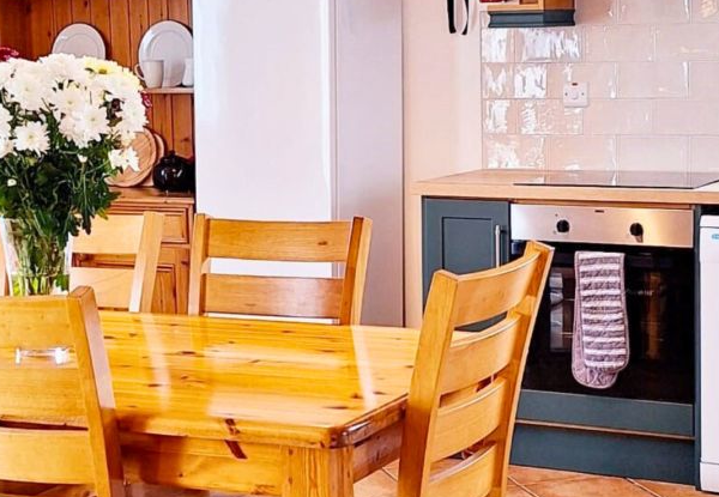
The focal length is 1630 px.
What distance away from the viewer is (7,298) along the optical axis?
2.60 meters

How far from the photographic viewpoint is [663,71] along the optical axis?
18.1ft

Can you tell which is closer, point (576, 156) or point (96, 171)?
point (96, 171)

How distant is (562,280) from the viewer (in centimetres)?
513

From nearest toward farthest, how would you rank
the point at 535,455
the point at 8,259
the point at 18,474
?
the point at 18,474, the point at 8,259, the point at 535,455

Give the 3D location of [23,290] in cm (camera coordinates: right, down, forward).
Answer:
(-66, 8, 320)

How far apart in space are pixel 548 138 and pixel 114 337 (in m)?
2.67

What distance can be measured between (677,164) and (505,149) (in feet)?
2.07

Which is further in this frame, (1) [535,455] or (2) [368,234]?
(1) [535,455]

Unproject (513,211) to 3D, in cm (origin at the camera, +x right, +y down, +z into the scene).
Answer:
(48, -12, 513)

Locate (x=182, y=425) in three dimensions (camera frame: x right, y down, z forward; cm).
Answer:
(-29, 29, 264)

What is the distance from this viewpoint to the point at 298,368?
9.98 feet

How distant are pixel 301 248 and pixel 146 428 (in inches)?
43.5

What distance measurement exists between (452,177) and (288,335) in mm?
2171

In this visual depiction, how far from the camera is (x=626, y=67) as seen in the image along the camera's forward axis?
18.3 ft

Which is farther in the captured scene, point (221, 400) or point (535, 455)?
point (535, 455)

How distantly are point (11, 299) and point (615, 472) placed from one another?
2964 mm

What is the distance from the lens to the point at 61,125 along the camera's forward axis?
3094 millimetres

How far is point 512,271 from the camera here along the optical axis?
9.33ft

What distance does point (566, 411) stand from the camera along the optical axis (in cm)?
515

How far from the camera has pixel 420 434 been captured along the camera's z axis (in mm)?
2657

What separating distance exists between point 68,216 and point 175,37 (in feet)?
11.1

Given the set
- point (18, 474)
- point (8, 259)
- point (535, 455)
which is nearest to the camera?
point (18, 474)
